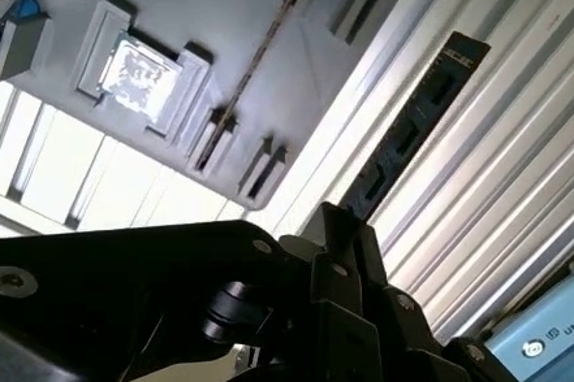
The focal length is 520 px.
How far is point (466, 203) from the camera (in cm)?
35.9
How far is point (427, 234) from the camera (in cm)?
37.1
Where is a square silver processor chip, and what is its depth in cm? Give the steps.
Position in the image: (139, 78)
Endpoints: (108, 61), (170, 94)
Span in pixels = sqrt((170 - 108)^2 + (94 - 61)^2) = 70 px
True span ≈ 3.7 cm
Distance = focal length * true span / span in pixels = 520 * 3.7 / 70 = 27.5 cm
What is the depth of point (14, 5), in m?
0.261
